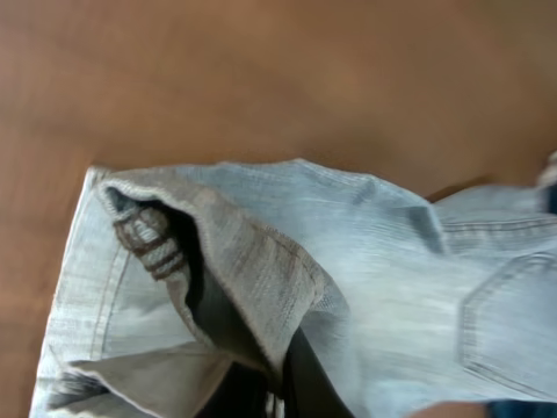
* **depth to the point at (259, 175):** 271 mm
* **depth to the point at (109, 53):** 211 mm
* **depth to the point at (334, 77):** 298 mm
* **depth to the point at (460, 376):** 369 mm
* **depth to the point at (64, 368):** 210 mm
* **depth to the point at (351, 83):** 308 mm
